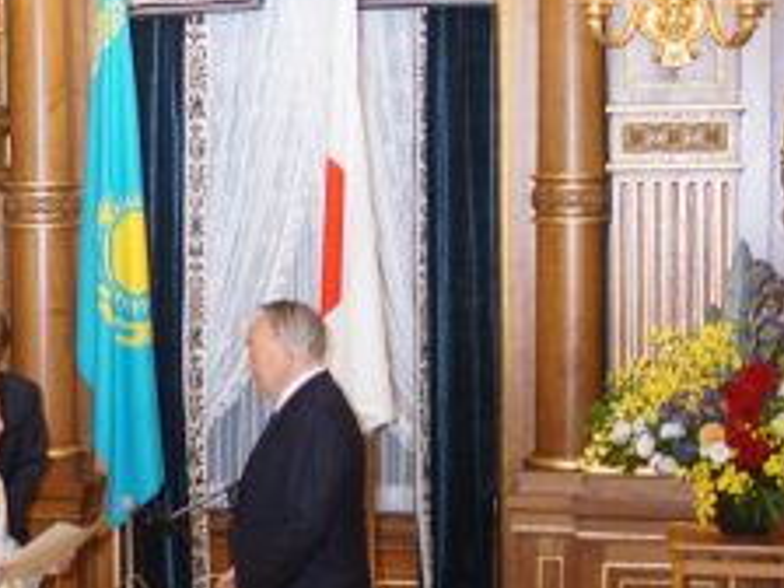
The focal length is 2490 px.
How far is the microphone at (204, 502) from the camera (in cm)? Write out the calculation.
Edges: (159, 519), (236, 488)
True span across the view ≈ 30.3 cm
Span in pixels = √((236 − 159)² + (519 − 488)²) = 83 px
Depth = focal length × true span ÷ span in pixels = 2490 × 30.3 ÷ 83 = 909.0 cm
